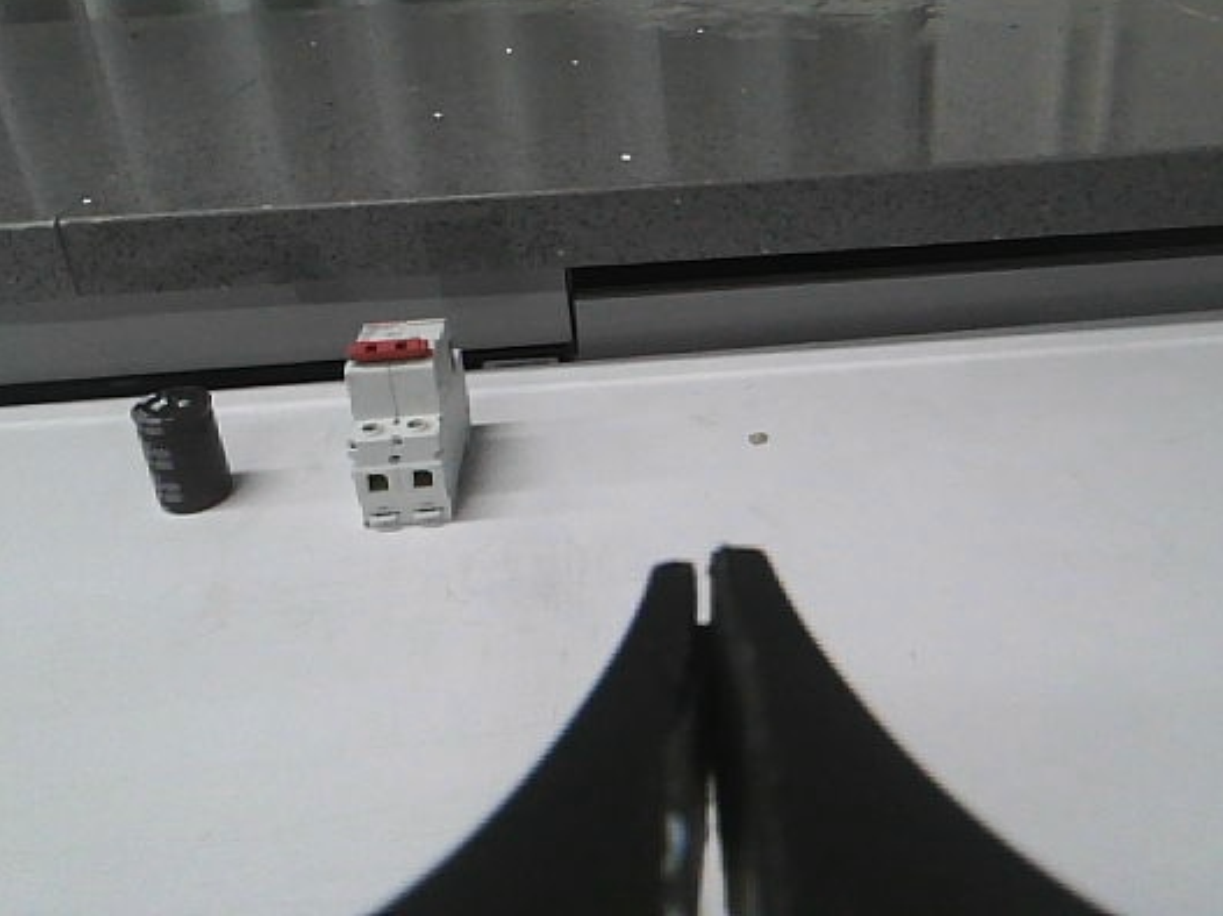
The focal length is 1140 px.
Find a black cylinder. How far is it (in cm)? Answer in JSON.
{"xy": [182, 454], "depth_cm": 47.4}
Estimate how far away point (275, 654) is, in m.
0.402
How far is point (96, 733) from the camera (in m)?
0.371
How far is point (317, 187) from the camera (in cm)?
56.4
